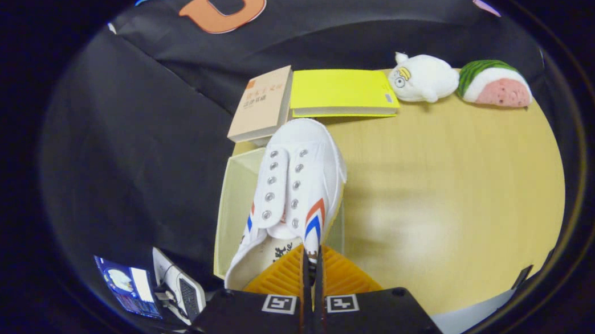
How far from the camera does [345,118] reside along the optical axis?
480 mm

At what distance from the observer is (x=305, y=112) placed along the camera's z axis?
415 millimetres

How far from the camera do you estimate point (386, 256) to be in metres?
0.28

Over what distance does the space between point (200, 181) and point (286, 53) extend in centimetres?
77.7

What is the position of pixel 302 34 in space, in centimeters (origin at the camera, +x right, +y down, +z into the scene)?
(0.3, -49.4, 44.2)

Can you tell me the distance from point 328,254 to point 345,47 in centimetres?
64.8

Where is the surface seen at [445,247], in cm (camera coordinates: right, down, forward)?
(28.2, 18.0, 23.1)

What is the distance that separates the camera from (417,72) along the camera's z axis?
0.30 m

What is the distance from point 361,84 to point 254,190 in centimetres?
40.8

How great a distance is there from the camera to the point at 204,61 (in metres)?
0.55

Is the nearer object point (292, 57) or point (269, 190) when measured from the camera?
point (269, 190)

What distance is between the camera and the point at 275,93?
1.496ft

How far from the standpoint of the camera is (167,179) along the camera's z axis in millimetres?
713

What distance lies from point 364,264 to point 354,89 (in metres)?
0.47

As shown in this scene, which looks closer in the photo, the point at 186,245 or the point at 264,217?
the point at 264,217

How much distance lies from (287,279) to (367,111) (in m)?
0.43

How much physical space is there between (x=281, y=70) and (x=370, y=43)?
0.31m

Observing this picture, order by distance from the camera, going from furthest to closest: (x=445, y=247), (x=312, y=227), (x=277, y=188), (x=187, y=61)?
(x=187, y=61) → (x=445, y=247) → (x=277, y=188) → (x=312, y=227)

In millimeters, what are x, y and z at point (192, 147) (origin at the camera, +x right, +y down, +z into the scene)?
(-514, -114, 789)

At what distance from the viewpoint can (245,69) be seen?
605mm

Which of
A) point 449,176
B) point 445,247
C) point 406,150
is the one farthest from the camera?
point 406,150

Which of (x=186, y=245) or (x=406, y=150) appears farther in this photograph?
(x=186, y=245)

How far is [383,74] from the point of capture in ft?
1.41
